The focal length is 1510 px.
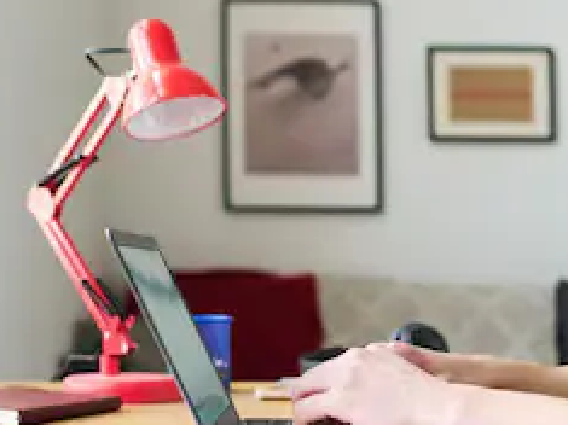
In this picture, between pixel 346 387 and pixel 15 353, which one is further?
pixel 15 353

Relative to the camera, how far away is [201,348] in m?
1.59

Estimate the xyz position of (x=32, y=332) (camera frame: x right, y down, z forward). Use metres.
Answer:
(-0.60, 0.29, 3.76)

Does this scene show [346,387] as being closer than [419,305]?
Yes

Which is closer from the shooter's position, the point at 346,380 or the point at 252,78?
the point at 346,380

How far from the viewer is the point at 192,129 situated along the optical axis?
1997mm

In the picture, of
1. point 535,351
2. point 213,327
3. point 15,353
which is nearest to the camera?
point 213,327

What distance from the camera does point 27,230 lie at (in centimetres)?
372

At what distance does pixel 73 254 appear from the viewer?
2014 mm

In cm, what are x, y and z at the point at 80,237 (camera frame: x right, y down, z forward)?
(-58, 7, 447)

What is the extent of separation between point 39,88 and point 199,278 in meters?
0.93

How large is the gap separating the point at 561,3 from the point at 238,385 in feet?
9.07

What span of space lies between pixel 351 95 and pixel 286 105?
203 millimetres

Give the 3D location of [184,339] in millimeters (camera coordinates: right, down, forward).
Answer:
(-95, 123, 1495)

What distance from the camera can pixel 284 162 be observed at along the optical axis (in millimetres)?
4679

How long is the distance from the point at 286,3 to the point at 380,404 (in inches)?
139

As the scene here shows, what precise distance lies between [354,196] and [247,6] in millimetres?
677

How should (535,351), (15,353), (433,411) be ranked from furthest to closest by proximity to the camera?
(535,351) > (15,353) > (433,411)

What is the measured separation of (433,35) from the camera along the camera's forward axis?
4.68 m

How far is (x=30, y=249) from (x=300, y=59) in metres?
1.29

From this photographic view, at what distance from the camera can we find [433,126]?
465 cm

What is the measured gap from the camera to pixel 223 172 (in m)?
4.70

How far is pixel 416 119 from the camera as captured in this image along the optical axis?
467 cm
